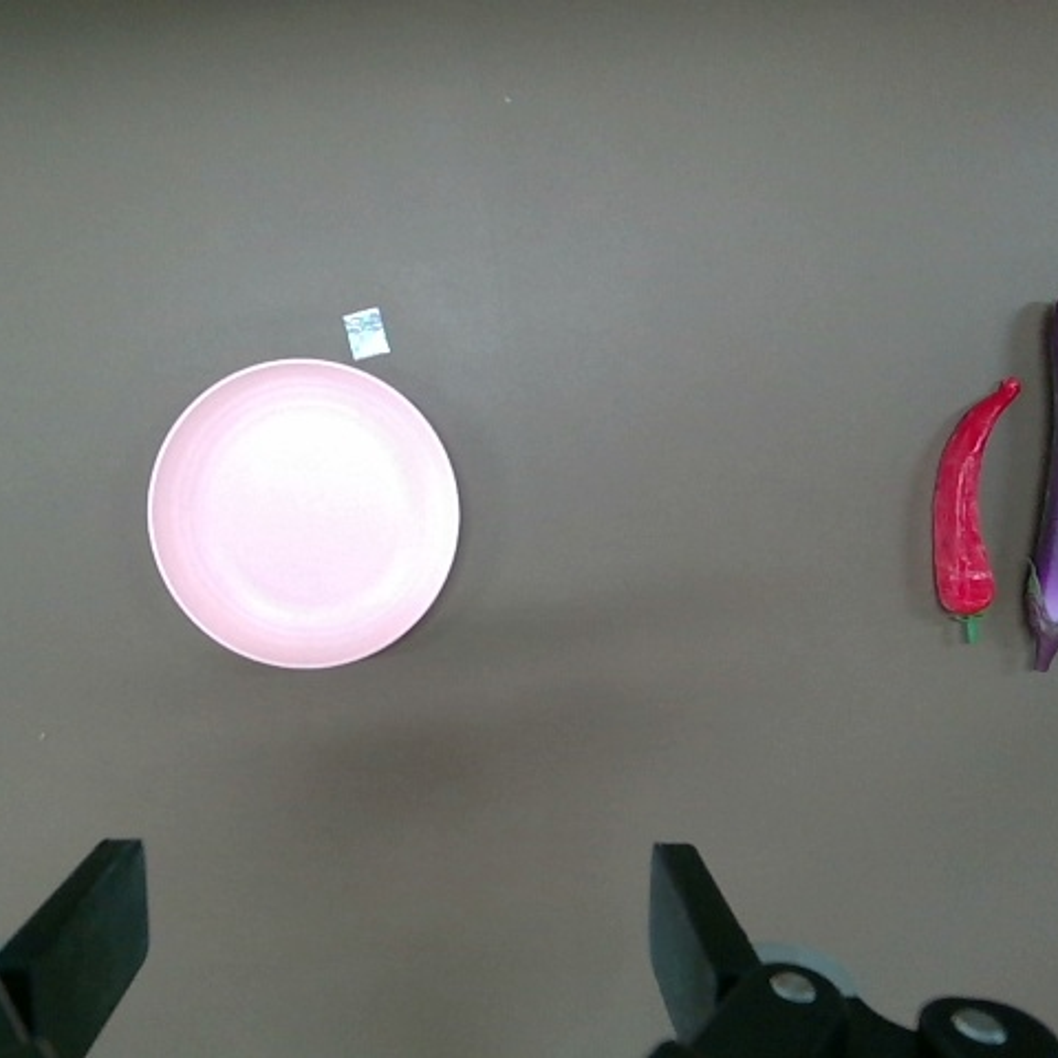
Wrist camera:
In this picture, how far from the camera is the pink plate? Measure in millimetres. Leave out the unit.
Answer:
554
What's the minimum gripper opening that fits around the pink plate? Measure in millimetres. Leave out the unit.
Answer:
195
Say the depth of the red chili pepper. Measure in millimetres. Leave out the unit.
Answer:
558
